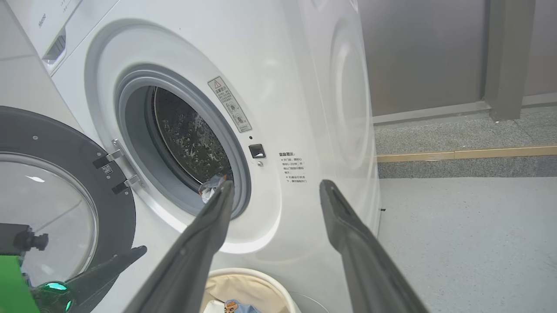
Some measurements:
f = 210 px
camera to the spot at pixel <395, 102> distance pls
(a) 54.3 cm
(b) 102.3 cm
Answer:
(b) 102.3 cm
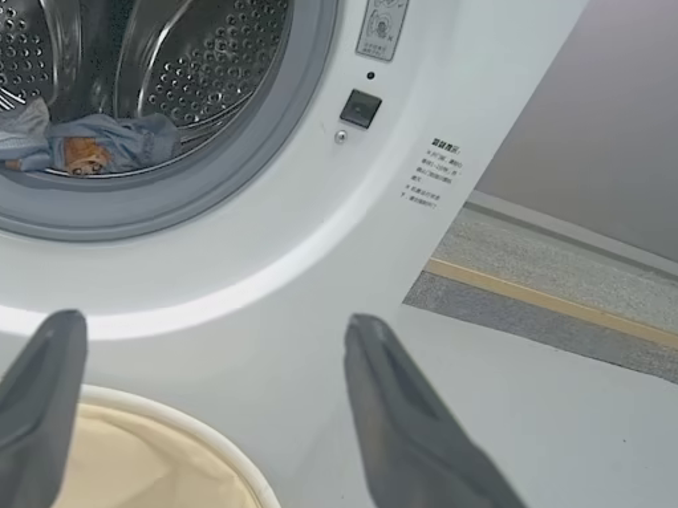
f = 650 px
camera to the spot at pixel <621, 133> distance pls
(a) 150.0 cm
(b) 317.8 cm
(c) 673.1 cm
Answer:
(a) 150.0 cm
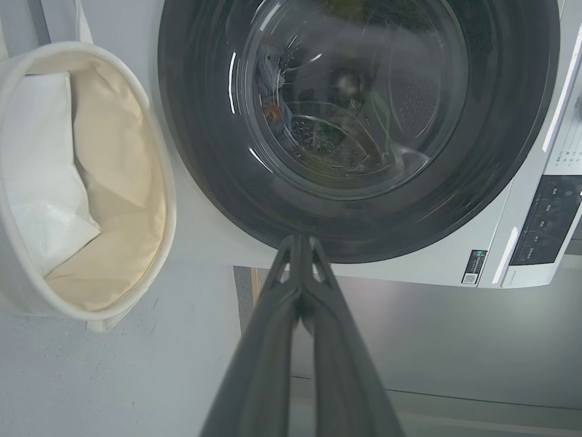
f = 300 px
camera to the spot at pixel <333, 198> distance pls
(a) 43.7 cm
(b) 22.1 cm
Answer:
(a) 43.7 cm
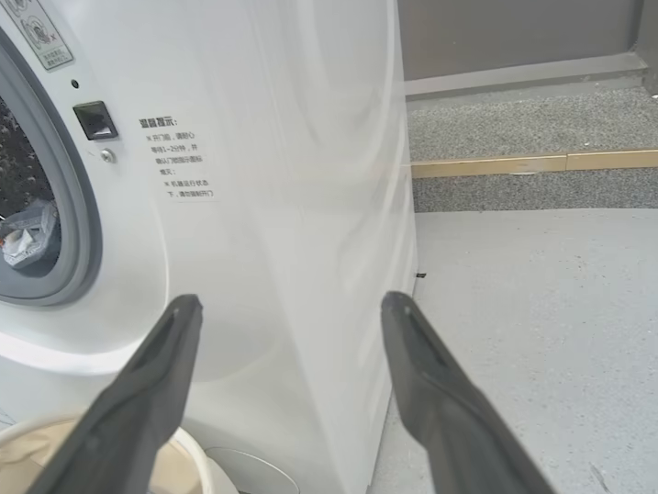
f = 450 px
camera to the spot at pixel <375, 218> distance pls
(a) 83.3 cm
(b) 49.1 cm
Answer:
(b) 49.1 cm
